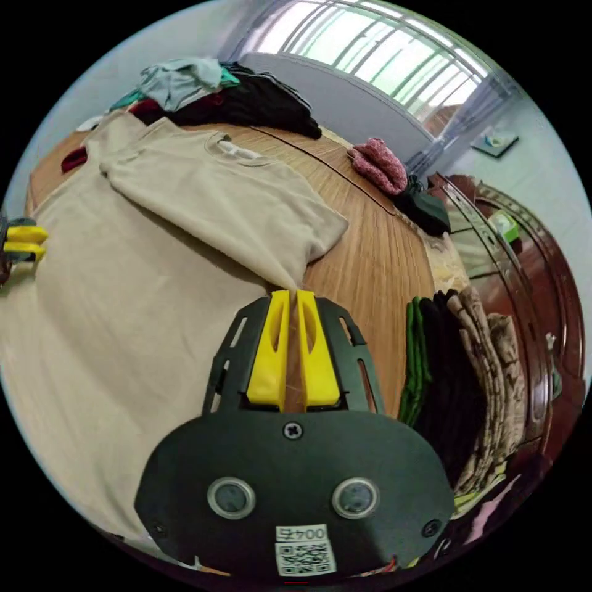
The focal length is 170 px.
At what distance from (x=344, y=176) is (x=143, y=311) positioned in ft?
2.745

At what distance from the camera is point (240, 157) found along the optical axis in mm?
375

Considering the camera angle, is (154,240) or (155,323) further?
(154,240)

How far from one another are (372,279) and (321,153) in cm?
72.2

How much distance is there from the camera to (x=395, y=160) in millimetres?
636

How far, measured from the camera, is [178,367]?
6.42 inches

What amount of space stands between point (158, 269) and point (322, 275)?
28.2 centimetres

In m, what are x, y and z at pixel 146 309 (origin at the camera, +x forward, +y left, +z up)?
(0.171, 0.190, -0.012)

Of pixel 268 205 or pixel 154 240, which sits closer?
pixel 154 240

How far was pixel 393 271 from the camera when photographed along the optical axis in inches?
18.27

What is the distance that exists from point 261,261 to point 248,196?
19.0 cm

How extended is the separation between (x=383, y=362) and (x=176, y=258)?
41.1 centimetres

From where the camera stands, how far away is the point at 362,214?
533 millimetres

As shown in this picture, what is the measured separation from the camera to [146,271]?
18.7 centimetres

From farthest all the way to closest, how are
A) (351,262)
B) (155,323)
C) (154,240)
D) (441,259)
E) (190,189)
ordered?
1. (441,259)
2. (351,262)
3. (190,189)
4. (154,240)
5. (155,323)

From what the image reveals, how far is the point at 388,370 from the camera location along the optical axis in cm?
30.7

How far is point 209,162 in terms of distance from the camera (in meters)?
0.321

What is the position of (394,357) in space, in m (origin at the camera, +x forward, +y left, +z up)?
(0.327, -0.218, -0.125)

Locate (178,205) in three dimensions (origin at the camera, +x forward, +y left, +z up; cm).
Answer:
(24.5, 21.4, 17.5)

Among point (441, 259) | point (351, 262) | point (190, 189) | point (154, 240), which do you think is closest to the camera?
point (154, 240)

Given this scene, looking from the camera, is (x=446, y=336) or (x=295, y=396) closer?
(x=295, y=396)

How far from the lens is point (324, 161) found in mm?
617

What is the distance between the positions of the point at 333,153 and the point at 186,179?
865 mm
